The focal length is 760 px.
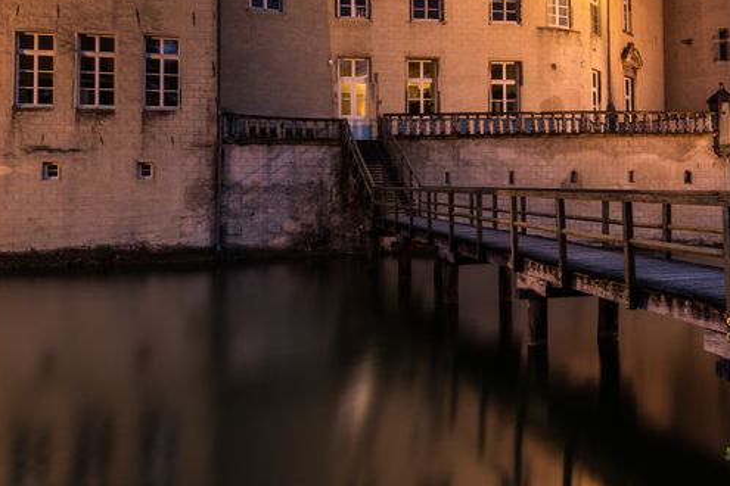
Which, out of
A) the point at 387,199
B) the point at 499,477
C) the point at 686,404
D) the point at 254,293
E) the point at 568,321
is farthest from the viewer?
the point at 387,199

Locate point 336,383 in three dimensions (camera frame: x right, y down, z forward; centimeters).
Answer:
(-35, 186, 1045)

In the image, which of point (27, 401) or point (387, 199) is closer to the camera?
point (27, 401)

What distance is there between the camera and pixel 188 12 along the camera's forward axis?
73.5 ft

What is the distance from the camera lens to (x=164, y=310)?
606 inches

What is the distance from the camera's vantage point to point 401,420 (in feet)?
29.4

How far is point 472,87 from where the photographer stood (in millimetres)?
27911

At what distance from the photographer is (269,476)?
24.3 ft

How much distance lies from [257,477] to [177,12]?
18.1 m

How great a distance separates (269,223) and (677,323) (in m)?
12.9

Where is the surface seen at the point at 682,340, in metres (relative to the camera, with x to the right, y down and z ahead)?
(5.33, 1.63, 12.59)

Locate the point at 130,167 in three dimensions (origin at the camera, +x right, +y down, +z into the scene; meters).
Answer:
(-6.65, -2.22, 22.00)

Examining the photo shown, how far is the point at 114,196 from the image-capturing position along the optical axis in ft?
71.9

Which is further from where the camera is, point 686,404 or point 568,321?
point 568,321

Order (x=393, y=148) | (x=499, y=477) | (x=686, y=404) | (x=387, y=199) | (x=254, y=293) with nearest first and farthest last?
1. (x=499, y=477)
2. (x=686, y=404)
3. (x=254, y=293)
4. (x=387, y=199)
5. (x=393, y=148)

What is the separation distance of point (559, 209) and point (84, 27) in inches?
669

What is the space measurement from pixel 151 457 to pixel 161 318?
686 cm

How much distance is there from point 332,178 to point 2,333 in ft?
38.7

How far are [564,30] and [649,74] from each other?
25.6ft

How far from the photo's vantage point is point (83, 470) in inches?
297

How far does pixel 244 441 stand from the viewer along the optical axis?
8.37m

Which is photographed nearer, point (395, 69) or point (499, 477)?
point (499, 477)

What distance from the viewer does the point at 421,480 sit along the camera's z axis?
23.8 ft
